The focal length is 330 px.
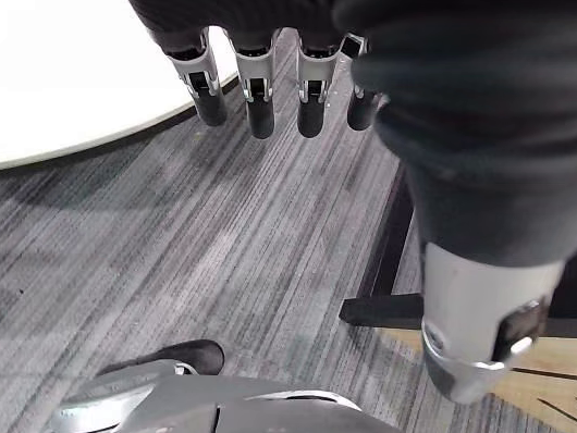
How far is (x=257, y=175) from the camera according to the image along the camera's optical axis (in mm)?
674

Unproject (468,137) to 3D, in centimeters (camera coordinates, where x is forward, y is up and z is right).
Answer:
(6.0, 1.5, 3.4)

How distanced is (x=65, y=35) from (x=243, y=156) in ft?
1.475

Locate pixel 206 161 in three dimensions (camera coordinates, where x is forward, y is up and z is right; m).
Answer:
(0.651, 0.109, -0.163)

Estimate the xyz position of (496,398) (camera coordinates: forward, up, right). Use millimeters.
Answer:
(673, -377, 431)

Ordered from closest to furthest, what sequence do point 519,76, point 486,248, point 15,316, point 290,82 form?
point 519,76, point 486,248, point 15,316, point 290,82

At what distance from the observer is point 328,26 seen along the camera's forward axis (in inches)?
3.38

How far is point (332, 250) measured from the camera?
67.6cm

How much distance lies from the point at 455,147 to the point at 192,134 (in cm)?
65.5

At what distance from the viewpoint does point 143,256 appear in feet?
1.885

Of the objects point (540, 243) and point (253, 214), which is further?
point (253, 214)

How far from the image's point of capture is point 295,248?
2.148 feet

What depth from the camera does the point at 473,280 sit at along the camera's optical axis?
0.081 metres

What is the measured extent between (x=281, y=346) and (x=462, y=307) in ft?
1.812

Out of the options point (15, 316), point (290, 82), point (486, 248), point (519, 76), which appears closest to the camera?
point (519, 76)

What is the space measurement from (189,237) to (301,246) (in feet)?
0.703

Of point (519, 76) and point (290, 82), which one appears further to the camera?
point (290, 82)

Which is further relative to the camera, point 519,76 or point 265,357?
point 265,357

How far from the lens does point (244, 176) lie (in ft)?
2.186

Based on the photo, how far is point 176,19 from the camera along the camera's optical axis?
3.37 inches

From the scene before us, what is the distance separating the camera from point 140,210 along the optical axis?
59.3 cm

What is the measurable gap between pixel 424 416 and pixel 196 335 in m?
0.457

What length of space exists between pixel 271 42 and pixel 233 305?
1.746 ft
